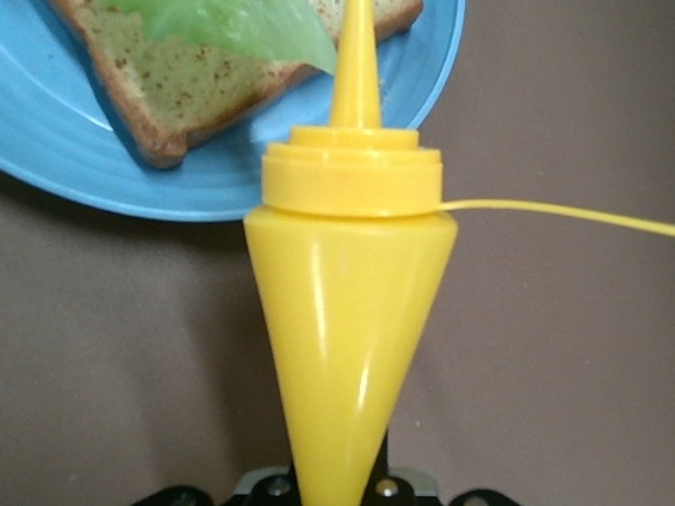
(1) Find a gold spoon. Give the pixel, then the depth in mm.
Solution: I can't spot any gold spoon.
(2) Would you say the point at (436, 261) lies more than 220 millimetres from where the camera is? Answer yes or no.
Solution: no
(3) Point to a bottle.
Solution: (346, 293)
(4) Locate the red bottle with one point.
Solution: There isn't a red bottle in this view.
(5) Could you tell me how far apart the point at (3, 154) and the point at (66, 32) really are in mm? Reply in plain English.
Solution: The estimated distance from the point at (66, 32) to the point at (3, 154) is 52 millimetres.
